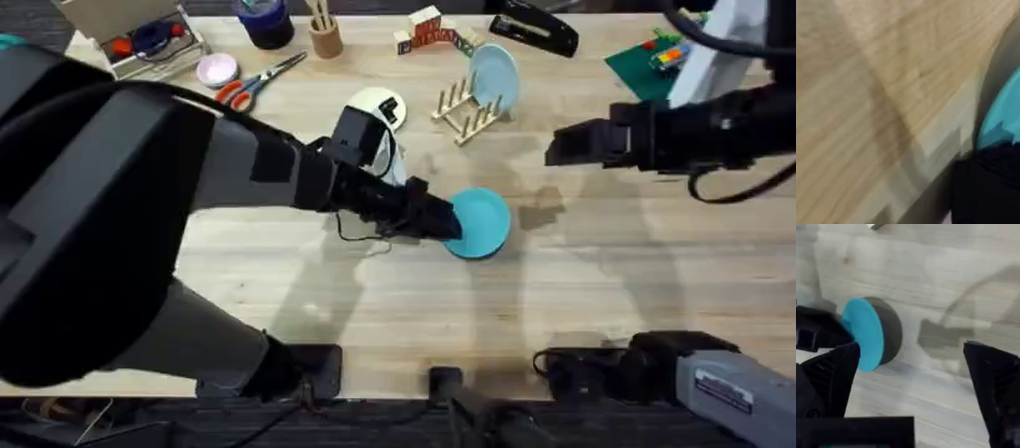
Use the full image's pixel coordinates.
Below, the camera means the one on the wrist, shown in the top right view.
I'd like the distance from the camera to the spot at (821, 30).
6.8 cm.
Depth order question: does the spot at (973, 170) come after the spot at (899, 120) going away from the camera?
Yes.
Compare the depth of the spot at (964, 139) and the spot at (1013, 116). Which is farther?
The spot at (1013, 116).
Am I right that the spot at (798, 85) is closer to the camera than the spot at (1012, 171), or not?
Yes.
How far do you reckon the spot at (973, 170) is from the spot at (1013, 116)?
4.6 cm.
